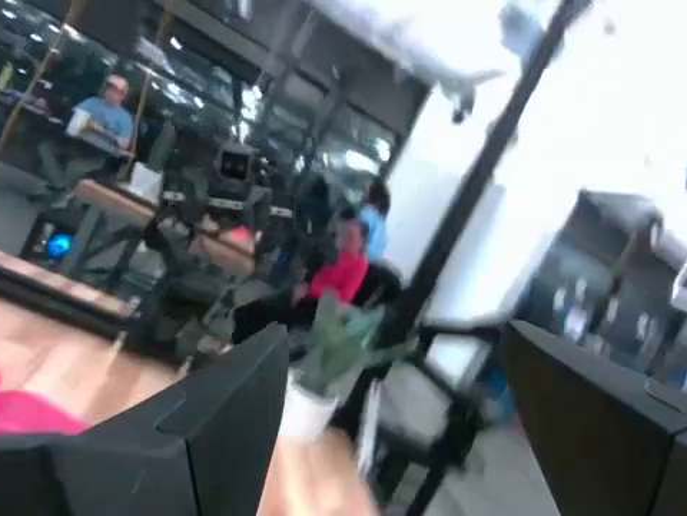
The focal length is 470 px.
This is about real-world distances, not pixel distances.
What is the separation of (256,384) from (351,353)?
678 mm

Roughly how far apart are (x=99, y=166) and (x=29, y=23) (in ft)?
3.948

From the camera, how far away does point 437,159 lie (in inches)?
170.81

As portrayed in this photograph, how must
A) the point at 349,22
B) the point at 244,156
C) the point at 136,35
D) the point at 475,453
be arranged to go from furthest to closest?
the point at 349,22 > the point at 136,35 > the point at 475,453 > the point at 244,156

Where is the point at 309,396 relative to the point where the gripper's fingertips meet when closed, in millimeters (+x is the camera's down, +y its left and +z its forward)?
(200, 65, 629)

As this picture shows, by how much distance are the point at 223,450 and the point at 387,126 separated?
14.641 ft

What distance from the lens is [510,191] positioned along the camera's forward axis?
4037 millimetres

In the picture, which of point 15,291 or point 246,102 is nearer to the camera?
point 15,291

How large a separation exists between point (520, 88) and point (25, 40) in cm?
399.4

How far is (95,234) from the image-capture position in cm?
212.5

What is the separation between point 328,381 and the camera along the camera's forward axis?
76.1cm

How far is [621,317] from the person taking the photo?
4.043m

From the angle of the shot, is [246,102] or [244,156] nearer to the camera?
[244,156]

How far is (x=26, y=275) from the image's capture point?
2.497ft

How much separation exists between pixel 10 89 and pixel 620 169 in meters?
4.899

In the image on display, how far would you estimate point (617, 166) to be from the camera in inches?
154.41

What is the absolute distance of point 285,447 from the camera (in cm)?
69.2

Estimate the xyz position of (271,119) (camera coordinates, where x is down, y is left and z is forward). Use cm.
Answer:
(-121.9, 63.6, 411.5)

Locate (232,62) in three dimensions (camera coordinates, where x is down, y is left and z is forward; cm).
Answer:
(-167.2, 94.7, 398.7)

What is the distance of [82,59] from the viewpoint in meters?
3.599

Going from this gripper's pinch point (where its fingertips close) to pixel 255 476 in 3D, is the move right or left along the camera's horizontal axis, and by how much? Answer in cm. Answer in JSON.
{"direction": "left", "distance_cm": 2.8}

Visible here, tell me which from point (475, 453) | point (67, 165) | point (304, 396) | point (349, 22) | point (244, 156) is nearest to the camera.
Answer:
point (244, 156)

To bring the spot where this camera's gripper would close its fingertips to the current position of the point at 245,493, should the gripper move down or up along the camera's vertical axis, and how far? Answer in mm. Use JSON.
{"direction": "down", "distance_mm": 20}

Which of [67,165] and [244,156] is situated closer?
[244,156]

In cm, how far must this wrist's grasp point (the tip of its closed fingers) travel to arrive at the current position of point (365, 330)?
64.7

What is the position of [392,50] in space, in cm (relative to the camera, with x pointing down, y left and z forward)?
(-190.8, -45.8, 427.9)

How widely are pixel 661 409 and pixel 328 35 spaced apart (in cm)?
458.9
